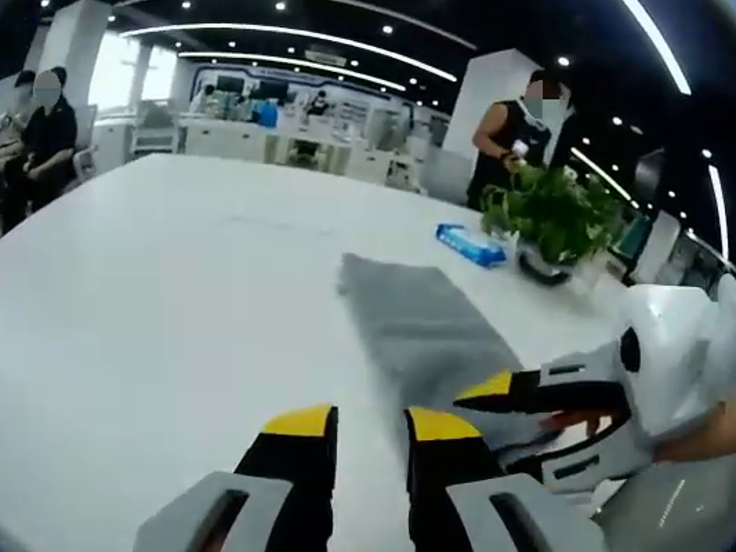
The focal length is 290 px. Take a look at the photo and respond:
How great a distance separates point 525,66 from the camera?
251.7 cm

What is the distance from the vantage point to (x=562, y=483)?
10.1cm

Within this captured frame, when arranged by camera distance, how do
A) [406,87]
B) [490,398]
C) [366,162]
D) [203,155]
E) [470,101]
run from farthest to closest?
[406,87]
[470,101]
[366,162]
[203,155]
[490,398]

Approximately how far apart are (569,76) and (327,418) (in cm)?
451.4

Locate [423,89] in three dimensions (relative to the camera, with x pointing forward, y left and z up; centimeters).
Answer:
(470.9, -105.4, 357.2)

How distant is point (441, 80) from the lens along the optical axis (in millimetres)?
4512

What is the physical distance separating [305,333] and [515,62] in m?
3.913

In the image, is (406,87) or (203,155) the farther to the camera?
(406,87)

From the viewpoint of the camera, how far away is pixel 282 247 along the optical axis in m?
0.450

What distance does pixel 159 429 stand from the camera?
150mm

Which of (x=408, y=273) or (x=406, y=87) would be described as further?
(x=406, y=87)

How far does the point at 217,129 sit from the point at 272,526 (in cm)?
281.5

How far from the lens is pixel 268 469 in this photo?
0.063 meters

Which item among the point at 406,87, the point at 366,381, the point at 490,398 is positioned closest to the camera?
the point at 490,398

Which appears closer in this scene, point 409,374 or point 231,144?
point 409,374

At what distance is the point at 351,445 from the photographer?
195 millimetres

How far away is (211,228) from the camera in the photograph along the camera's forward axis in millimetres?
446

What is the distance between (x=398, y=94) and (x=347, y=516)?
599.7 centimetres

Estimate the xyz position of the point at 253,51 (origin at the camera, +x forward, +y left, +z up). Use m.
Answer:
(3.918, 2.084, 4.159)

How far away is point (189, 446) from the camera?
151mm

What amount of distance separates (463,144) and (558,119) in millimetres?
1454

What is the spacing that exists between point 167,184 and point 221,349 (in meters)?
0.602

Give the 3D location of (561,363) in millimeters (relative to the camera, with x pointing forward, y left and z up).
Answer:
(163, -133, -59)
